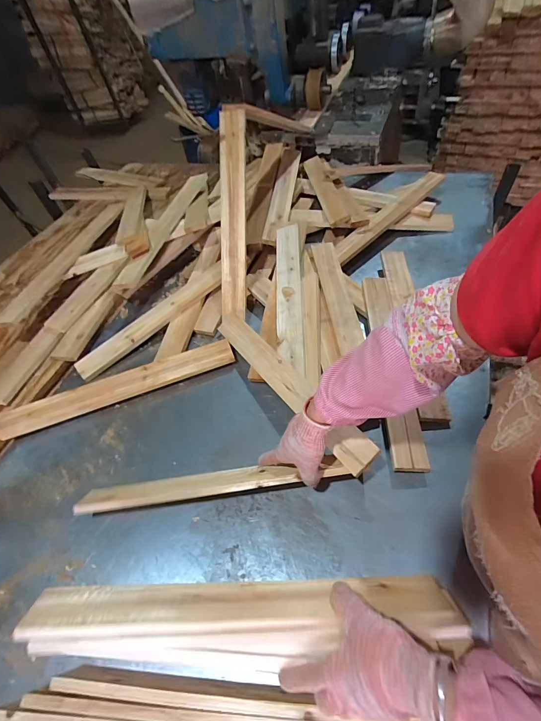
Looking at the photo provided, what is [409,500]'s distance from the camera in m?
0.547

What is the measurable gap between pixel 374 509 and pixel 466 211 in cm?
87.7

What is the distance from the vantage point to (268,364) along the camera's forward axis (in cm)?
71.0

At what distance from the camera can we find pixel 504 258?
0.227m

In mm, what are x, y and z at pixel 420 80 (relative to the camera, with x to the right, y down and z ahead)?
(591, -1071, 1382)

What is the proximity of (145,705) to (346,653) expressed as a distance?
0.855 ft

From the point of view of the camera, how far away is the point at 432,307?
1.094 feet

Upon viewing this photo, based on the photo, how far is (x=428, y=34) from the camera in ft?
4.101

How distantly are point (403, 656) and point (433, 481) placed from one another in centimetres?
30.3

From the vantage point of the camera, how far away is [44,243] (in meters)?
1.199

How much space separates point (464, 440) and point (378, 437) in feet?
0.507

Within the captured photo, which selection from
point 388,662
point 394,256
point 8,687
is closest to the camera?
point 388,662

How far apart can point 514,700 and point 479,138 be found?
6.613 ft

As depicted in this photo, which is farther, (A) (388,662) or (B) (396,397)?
(B) (396,397)

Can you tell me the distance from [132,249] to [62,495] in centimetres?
60.3

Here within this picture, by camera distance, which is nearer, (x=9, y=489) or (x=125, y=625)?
(x=125, y=625)

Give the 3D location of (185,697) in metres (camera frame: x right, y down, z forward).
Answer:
(-0.103, 0.413, 0.387)

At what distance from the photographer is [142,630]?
0.364 meters

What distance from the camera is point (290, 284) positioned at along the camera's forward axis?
81.1 centimetres

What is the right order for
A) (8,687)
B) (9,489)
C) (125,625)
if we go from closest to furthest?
(125,625) < (8,687) < (9,489)

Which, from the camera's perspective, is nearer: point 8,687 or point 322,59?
point 8,687

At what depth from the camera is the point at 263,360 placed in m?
0.724

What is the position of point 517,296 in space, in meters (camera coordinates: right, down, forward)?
(0.165, -0.041, 0.218)
